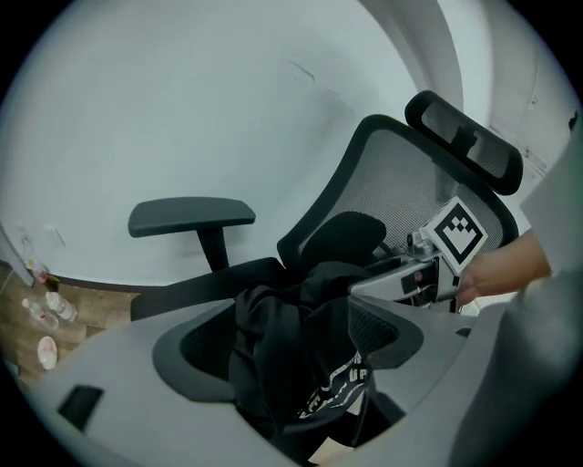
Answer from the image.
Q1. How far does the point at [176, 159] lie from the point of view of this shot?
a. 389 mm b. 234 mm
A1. b.

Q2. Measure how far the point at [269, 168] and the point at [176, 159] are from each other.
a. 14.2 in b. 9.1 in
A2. b.

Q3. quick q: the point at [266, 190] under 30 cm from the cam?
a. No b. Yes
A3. a.

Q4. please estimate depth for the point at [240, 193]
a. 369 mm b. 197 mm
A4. a.

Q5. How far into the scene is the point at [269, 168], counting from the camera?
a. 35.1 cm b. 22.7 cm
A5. a.

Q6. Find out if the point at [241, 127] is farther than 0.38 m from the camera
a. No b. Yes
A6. a.

